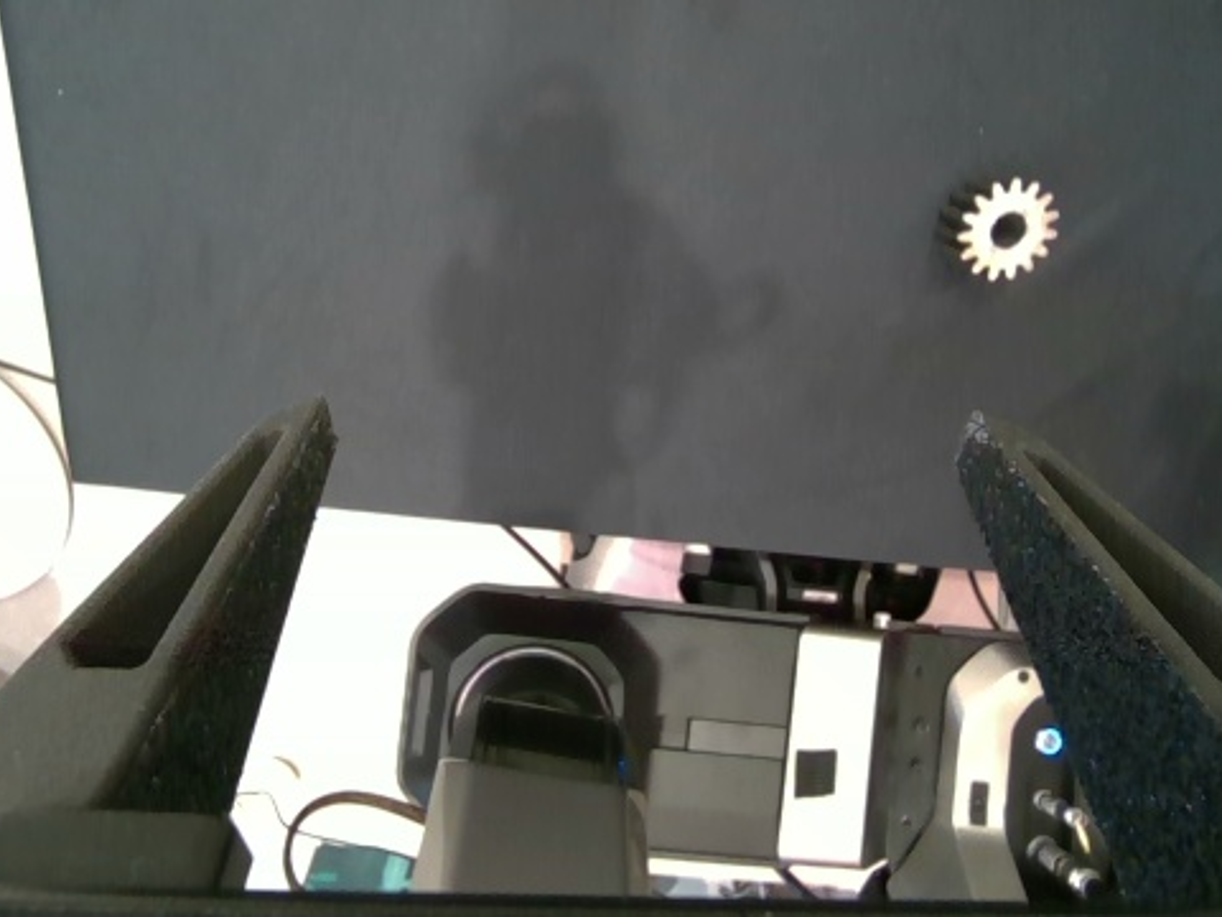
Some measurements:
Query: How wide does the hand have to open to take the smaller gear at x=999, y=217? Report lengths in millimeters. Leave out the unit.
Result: 44
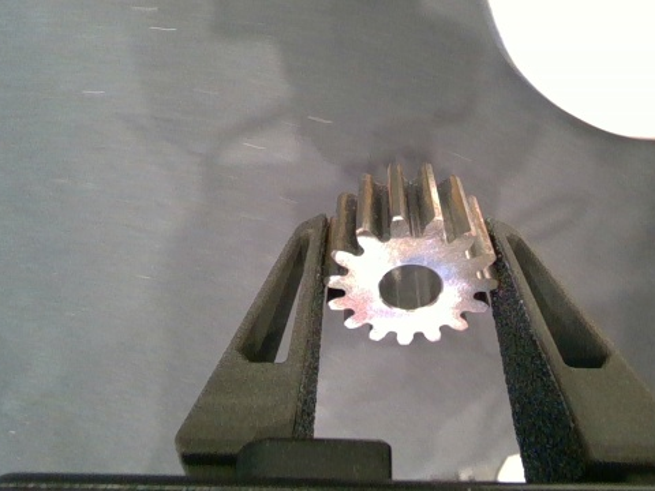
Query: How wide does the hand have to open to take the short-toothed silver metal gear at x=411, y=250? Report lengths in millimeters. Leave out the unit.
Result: 37
